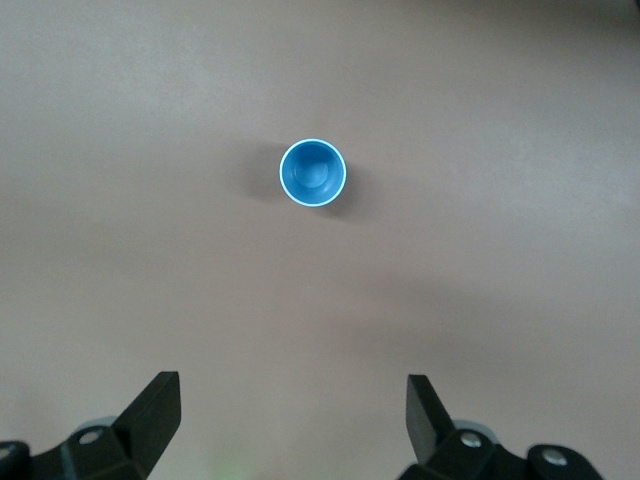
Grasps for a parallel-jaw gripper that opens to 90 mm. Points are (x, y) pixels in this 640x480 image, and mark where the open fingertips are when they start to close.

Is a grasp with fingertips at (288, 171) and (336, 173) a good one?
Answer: No

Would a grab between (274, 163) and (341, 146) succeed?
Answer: Yes

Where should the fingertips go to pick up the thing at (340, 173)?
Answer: [[278, 171], [347, 173]]

